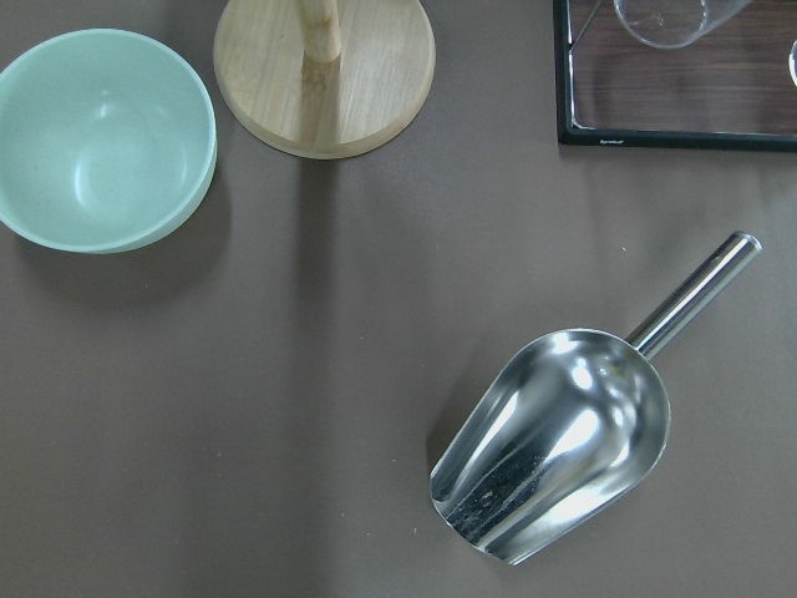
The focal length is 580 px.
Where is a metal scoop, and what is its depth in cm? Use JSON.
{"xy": [559, 442], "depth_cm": 33.4}
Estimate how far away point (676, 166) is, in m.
0.395
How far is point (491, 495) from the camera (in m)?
0.335
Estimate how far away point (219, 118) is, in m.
0.387
